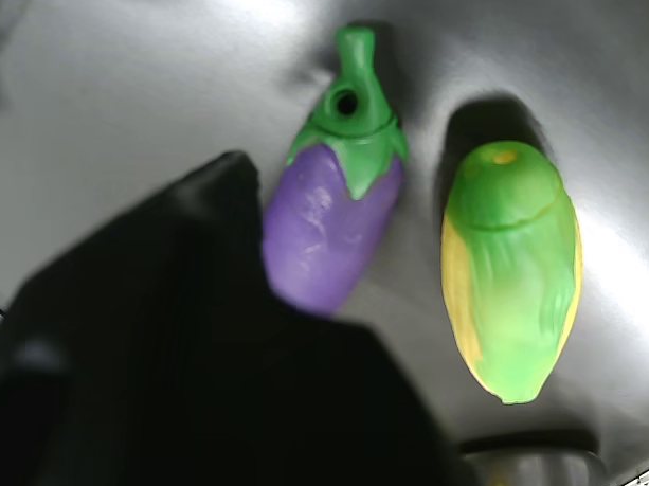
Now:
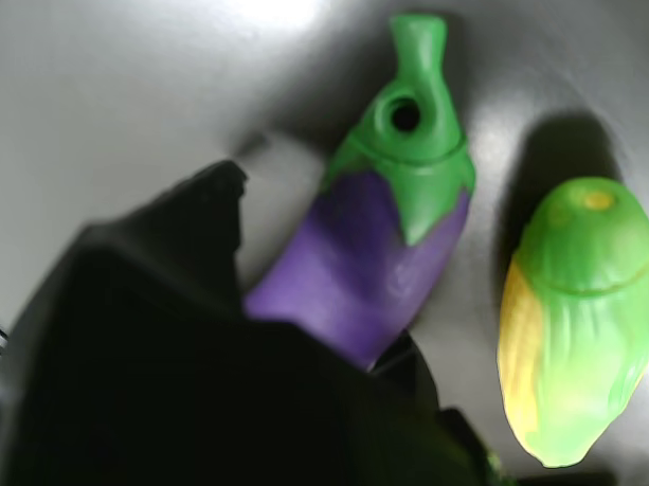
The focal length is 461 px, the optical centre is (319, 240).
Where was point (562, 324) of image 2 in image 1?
[483, 256]
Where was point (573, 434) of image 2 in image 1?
[516, 362]
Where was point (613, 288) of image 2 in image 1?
[520, 223]
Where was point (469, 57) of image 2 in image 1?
[398, 56]
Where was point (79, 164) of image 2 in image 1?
[96, 157]
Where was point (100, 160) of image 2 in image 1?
[114, 152]
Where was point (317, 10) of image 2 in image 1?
[281, 28]
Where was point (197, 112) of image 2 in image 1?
[193, 110]
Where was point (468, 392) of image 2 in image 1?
[431, 341]
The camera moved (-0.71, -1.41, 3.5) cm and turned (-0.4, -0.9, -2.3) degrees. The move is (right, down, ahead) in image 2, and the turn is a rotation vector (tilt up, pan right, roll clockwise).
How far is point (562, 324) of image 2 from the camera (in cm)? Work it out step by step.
Match in image 1: (483, 256)
Lens distortion: too large to triangulate
Estimated depth: about 9.4 cm
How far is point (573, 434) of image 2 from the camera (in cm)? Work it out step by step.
Match in image 1: (516, 362)
Lens distortion: too large to triangulate
Estimated depth: about 11.0 cm
